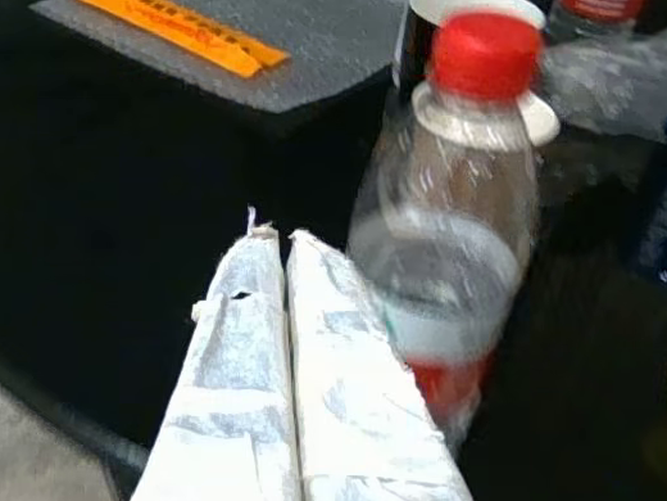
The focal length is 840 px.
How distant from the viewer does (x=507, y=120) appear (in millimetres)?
285

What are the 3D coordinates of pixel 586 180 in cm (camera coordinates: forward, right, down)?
(63.6, 17.8, -4.9)

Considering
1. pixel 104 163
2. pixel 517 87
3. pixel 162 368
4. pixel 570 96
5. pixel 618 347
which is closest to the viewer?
pixel 517 87

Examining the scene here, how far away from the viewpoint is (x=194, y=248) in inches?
20.28

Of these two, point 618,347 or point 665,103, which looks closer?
point 618,347

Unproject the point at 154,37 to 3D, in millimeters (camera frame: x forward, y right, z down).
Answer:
(738, -162, -189)

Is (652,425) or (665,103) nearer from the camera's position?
(652,425)

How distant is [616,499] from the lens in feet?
1.335

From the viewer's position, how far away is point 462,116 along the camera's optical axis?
0.282m

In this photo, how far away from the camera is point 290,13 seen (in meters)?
0.823

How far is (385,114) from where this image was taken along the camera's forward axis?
0.682m

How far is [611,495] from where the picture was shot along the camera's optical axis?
0.409 metres

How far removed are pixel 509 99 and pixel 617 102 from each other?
0.440 m

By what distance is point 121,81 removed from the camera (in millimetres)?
675

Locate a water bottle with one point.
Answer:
(457, 225)

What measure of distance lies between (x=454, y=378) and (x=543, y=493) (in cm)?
11.2

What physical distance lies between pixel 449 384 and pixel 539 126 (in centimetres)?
20.5

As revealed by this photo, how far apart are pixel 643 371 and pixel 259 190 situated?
26.2 centimetres
